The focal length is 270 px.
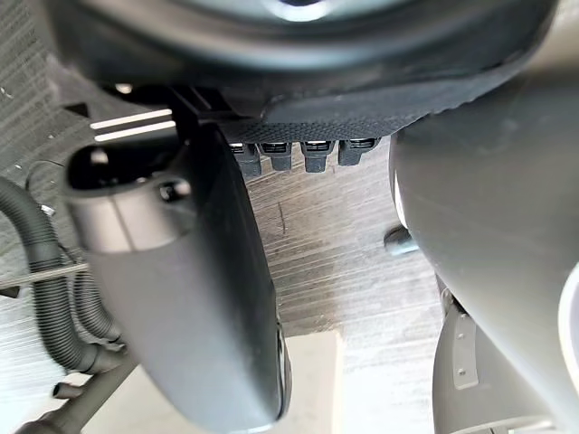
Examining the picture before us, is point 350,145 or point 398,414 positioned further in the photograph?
point 398,414

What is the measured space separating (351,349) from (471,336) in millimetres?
685

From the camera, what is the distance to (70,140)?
0.777 m

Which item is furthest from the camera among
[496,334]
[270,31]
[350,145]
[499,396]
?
[499,396]

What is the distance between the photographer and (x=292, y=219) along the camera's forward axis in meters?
0.738

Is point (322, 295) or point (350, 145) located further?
point (322, 295)

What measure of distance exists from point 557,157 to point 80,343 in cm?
94.0

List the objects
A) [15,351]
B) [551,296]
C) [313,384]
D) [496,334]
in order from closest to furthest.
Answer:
[551,296]
[496,334]
[313,384]
[15,351]

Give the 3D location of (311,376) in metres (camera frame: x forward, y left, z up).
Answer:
(0.692, -0.042, -0.393)

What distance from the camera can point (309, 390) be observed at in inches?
25.93

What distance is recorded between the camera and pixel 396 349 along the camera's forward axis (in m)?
0.804

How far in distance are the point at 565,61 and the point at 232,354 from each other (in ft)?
0.333

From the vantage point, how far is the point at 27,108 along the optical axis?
2.535ft

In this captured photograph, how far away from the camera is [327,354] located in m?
0.741

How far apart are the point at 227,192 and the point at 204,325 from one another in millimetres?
29

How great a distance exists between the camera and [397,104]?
6.4cm

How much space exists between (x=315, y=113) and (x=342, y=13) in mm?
26

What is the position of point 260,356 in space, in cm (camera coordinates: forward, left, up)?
(7.0, 0.9, -3.5)

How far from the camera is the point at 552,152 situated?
0.064m

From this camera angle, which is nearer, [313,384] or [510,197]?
[510,197]

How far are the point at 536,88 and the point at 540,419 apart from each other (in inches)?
6.90

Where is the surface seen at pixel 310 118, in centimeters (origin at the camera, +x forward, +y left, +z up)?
(7.3, -0.4, 2.7)

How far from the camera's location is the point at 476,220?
0.086 metres
